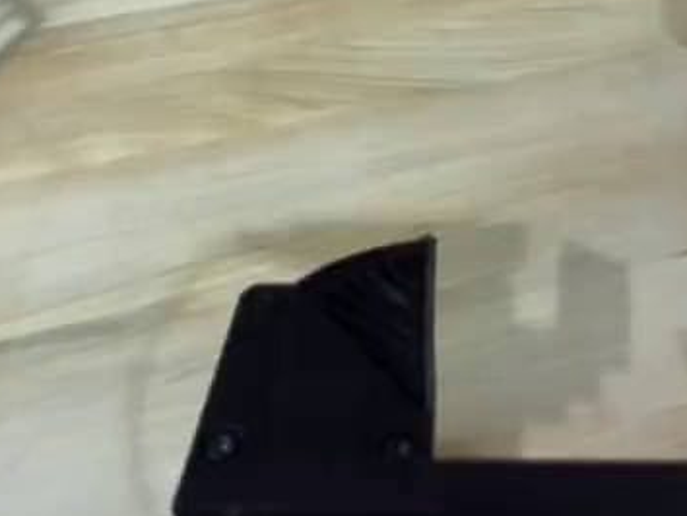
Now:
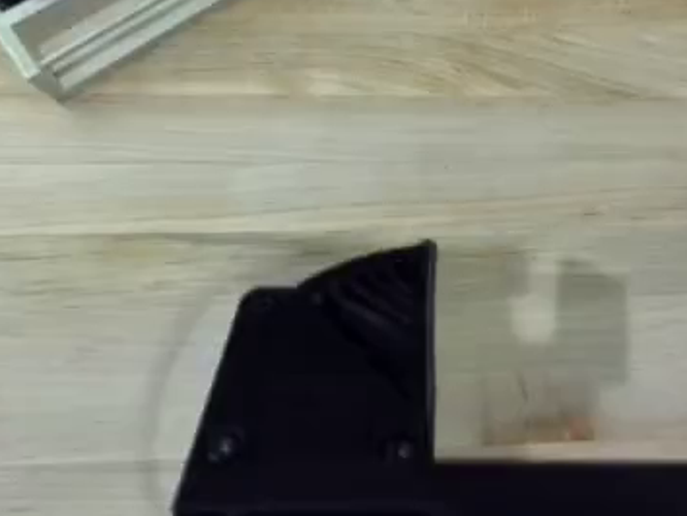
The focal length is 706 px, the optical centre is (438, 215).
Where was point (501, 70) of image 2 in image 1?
[297, 93]
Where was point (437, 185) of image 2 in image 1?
[251, 232]
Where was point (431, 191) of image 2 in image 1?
[245, 240]
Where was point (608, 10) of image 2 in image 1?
[400, 3]
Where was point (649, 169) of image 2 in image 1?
[474, 165]
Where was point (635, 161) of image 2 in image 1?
[458, 160]
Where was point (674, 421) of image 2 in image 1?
[548, 423]
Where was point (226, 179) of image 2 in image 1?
[13, 278]
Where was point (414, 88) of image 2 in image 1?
[205, 132]
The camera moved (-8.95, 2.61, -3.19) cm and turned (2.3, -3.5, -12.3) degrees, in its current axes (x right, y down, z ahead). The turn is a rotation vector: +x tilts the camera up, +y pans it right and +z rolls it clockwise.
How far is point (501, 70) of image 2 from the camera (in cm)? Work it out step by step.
Same point in image 1: (297, 93)
Lens distortion: small
Corrected for the turn = (297, 93) rotated by (-2.3, 3.5, 12.3) degrees = (367, 101)
Disparity in x = 367 - 501 = -134 px
Pixels from centre = 367 - 438 = -71 px
Depth = (focal length * move right - pixels from centre * move ahead) / disparity = (706 * (-8.95) - (-71) * (-3.19)) / (-134) = (-6318.7 - 226.49) / (-134) = -6545.19 / (-134) = 48.8 cm
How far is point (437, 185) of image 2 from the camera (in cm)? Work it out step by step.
Same point in image 1: (251, 232)
Lens distortion: small
Corrected for the turn = (251, 232) rotated by (-2.3, 3.5, 12.3) degrees = (294, 225)
Disparity in x = 294 - 437 = -143 px
Pixels from centre = 294 - 438 = -144 px
Depth = (focal length * move right - pixels from centre * move ahead) / disparity = (706 * (-8.95) - (-144) * (-3.19)) / (-143) = (-6318.7 - 459.36) / (-143) = -6778.06 / (-143) = 47.4 cm
